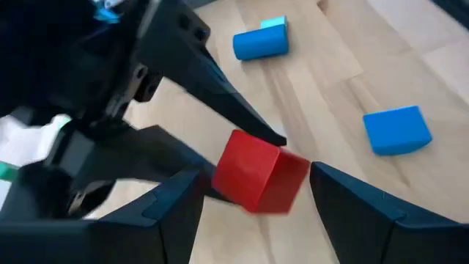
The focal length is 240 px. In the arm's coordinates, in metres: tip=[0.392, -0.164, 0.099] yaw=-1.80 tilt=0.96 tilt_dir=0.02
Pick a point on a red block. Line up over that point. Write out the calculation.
Red block: pixel (258, 176)
Where the gripper would land: (258, 175)
Offset right in the picture ≈ 0.004 m
Offset up in the picture ≈ -0.007 m
Picture right, in the arm's axes = (cos(yaw), sin(yaw)) = (cos(-1.80), sin(-1.80)) = (-0.227, -0.974)
Picture up, in the arm's axes = (-sin(yaw), cos(yaw)) = (0.974, -0.227)
Move = offset right * picture right + offset up * picture up = 0.004 * (-0.227, -0.974) + (-0.007) * (0.974, -0.227) = (-0.008, -0.002) m
New position = tip + move = (0.392, -0.164) + (-0.008, -0.002) = (0.384, -0.166) m
Distance to move = sqrt((-0.008)^2 + (-0.002)^2) = 0.008 m
Lined up to begin with (within 0.02 m)? 0.008 < 0.02, so yes
